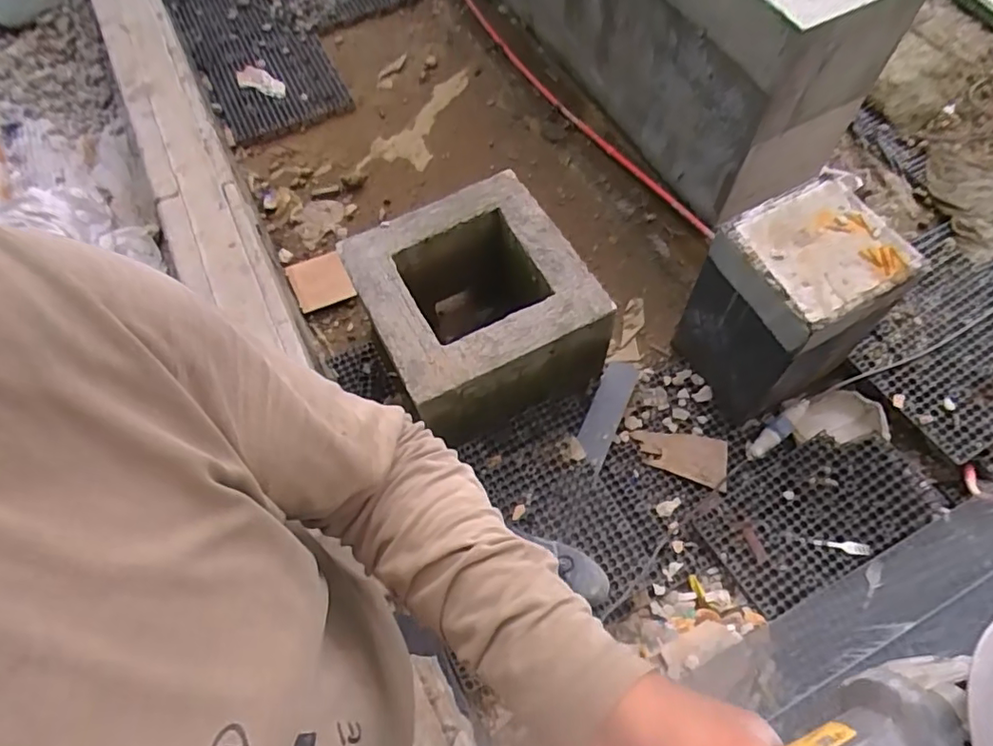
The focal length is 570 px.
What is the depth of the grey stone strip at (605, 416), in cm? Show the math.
Endpoints: (628, 362), (587, 461)
Physical size ≈ 28.3 cm
Apparent size = √((628 − 587)² + (461 − 362)²) = 107 px
Depth = focal length × physical size / apparent size = 570 × 28.3 / 107 = 150.8 cm
